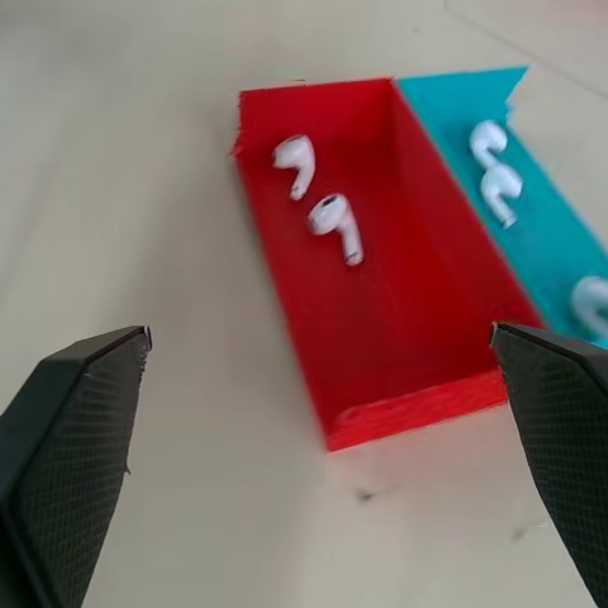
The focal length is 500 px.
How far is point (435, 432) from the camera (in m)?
0.19
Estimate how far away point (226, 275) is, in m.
0.23
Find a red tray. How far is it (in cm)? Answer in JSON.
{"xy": [365, 319], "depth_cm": 21.6}
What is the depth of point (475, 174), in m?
0.28
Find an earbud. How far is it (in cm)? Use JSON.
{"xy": [295, 152], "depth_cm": 24.9}
